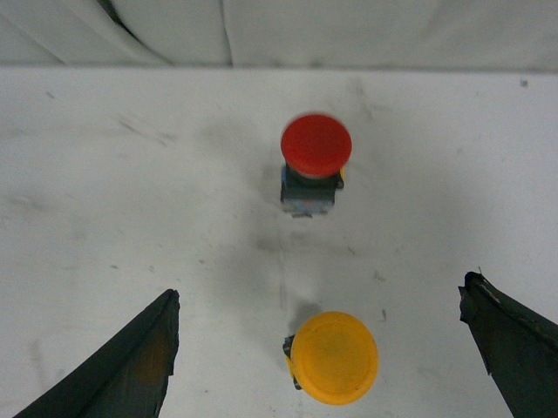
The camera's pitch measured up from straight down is 20 degrees.
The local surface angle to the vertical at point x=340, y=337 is 82 degrees.
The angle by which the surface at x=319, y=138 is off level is 3 degrees.
